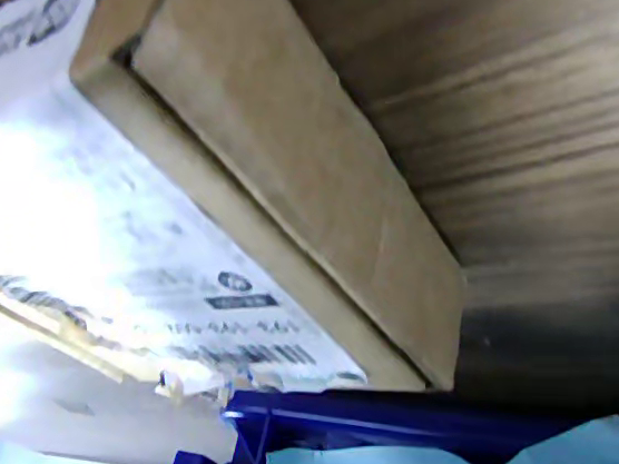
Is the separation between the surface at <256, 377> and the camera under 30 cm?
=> yes
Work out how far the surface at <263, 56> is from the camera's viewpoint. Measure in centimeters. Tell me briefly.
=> 8.9 cm or so.
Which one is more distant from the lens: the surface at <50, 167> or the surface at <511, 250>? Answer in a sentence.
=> That's the surface at <511, 250>.
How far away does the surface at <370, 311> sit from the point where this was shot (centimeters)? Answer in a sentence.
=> I'd say 11.0 cm.
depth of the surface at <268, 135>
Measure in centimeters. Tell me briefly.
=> About 8.9 cm from the camera.
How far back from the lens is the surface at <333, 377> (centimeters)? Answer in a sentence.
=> The surface at <333, 377> sits about 13.9 cm away.
